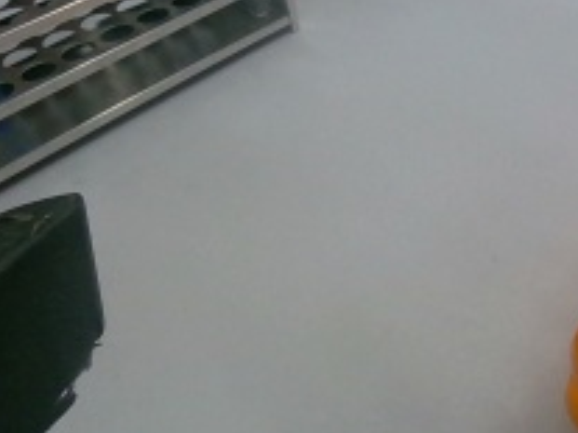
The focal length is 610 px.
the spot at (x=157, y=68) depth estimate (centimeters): 35.3
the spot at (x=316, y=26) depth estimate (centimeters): 39.5
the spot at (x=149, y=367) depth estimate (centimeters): 23.0
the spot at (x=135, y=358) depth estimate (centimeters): 23.4
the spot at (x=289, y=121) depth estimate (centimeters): 32.5
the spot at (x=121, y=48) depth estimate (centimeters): 33.2
